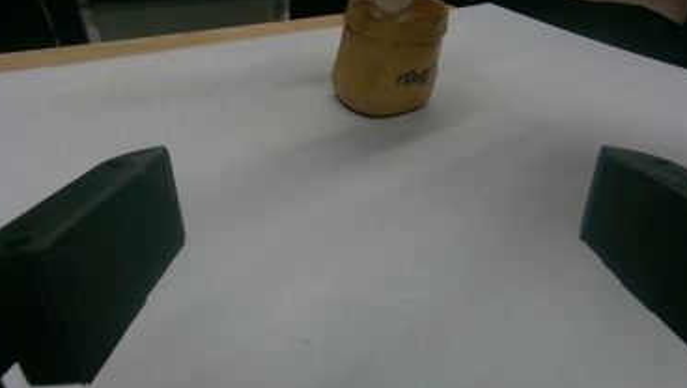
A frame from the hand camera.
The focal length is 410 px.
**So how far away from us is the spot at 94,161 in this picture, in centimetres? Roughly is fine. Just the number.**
24

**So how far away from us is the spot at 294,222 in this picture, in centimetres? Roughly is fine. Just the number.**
22

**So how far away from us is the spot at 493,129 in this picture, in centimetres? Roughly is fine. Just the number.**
32

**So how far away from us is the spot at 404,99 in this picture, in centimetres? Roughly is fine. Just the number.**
31

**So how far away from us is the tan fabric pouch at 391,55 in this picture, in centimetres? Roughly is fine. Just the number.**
28

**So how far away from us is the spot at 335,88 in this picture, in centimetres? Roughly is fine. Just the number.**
32

